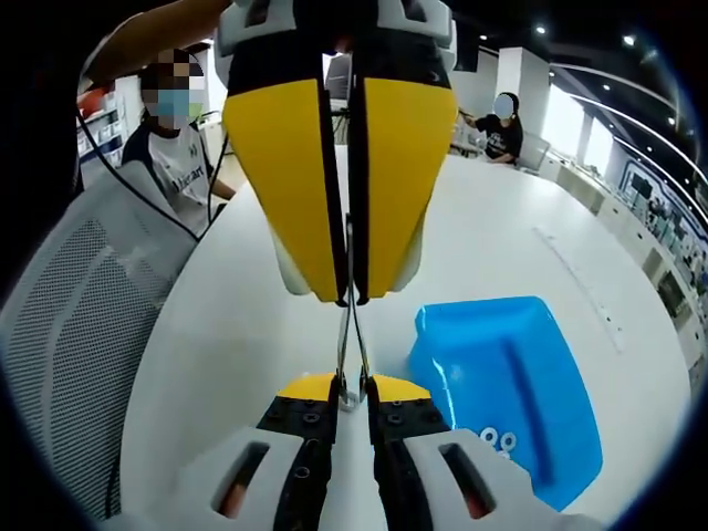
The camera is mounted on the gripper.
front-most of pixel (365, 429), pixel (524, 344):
Pixel (365, 429).
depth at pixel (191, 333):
0.172 meters.
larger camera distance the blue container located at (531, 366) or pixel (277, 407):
The blue container located at (531, 366).
